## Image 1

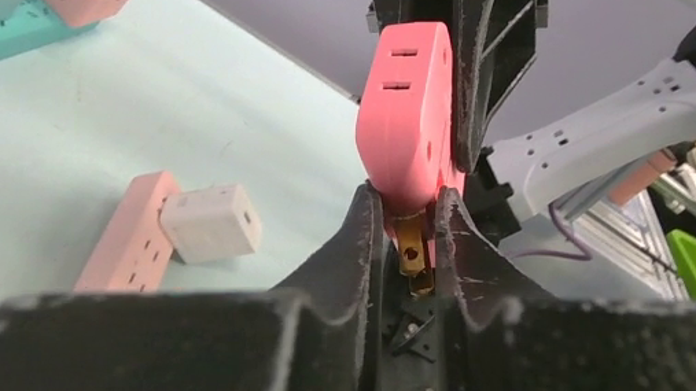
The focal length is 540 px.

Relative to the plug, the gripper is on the right.
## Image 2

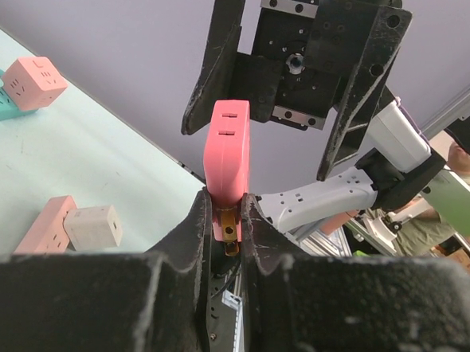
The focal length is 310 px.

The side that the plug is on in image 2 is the left.
